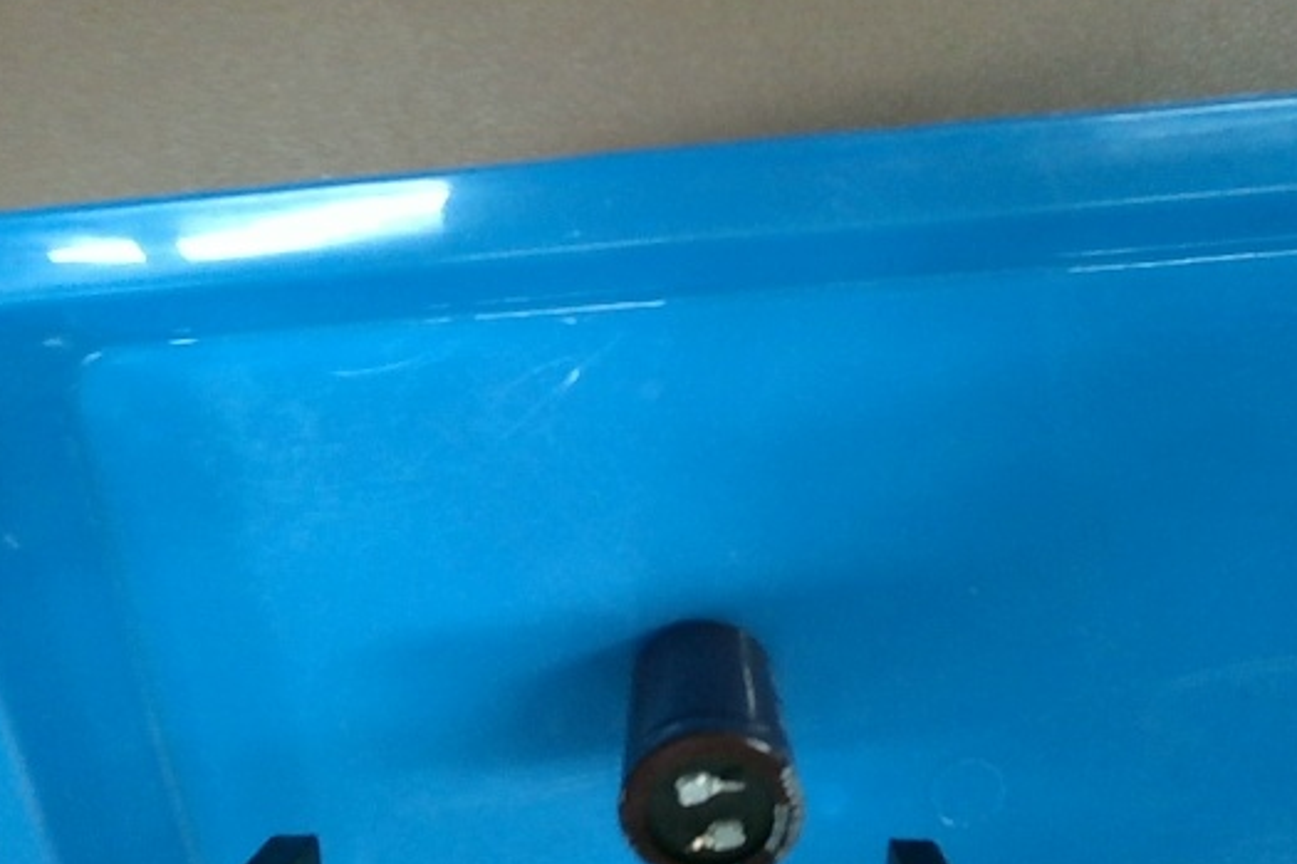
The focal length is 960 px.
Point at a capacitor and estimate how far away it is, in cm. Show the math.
Pixel: (714, 803)
Endpoints: (627, 755), (790, 755)
Size in pixels = 790 − 627 = 163 px
Actual size ≈ 2.7 cm
Depth = focal length × actual size / size in pixels = 960 × 2.7 / 163 = 15.9 cm
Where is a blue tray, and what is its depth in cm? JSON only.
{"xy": [290, 508], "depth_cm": 18.8}
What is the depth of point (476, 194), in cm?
14.3
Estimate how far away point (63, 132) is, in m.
0.171
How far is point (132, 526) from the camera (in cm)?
18.9
